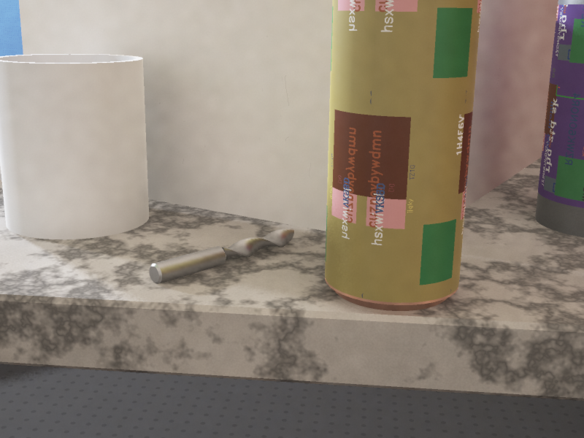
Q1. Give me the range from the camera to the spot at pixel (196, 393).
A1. About 187.1 centimeters.

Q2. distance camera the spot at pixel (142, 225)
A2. About 38.2 centimeters.

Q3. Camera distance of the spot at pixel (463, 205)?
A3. About 27.9 centimeters.

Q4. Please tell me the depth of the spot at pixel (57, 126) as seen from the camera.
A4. About 34.2 centimeters.

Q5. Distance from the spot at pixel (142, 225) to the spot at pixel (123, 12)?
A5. About 12.3 centimeters.

